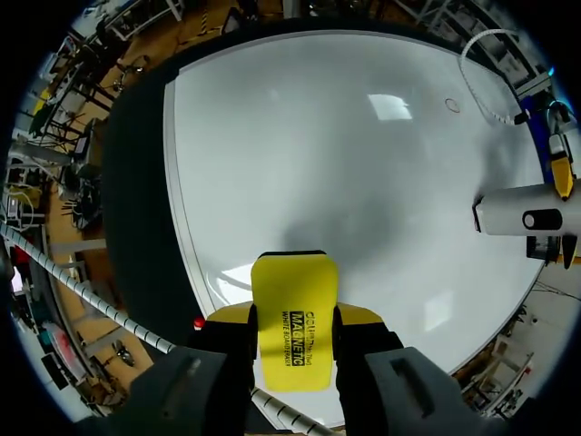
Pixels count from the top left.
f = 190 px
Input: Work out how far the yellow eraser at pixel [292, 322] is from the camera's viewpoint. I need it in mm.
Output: 91
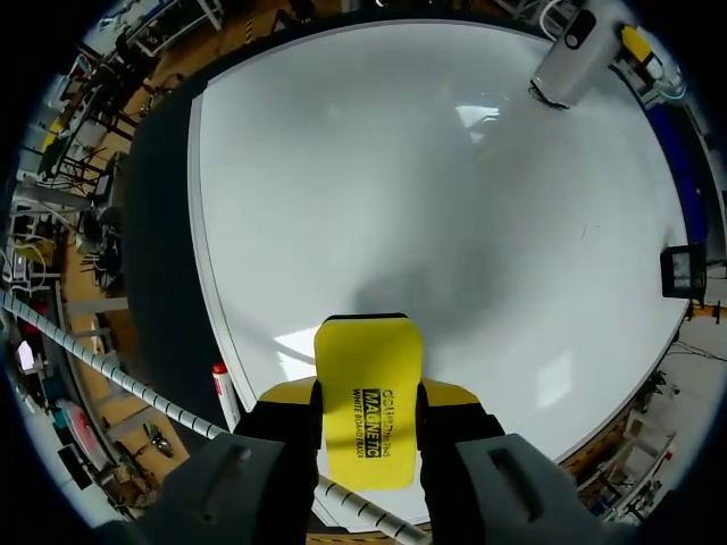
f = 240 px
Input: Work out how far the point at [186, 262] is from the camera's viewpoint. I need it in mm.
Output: 171
